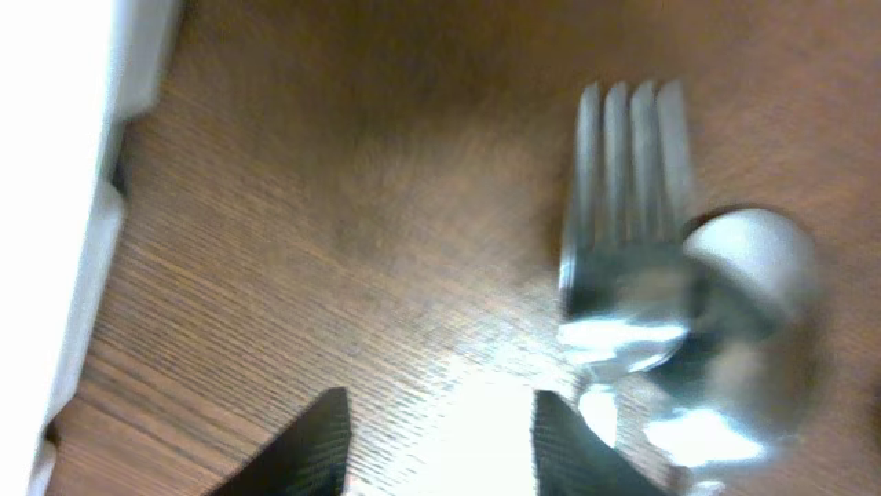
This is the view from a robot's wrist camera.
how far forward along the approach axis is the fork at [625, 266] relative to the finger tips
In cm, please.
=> Around 2.3 cm forward.
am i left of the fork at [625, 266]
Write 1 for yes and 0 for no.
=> 1
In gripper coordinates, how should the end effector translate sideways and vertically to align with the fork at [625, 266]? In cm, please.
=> You'd move 4.5 cm right and 2.2 cm up.
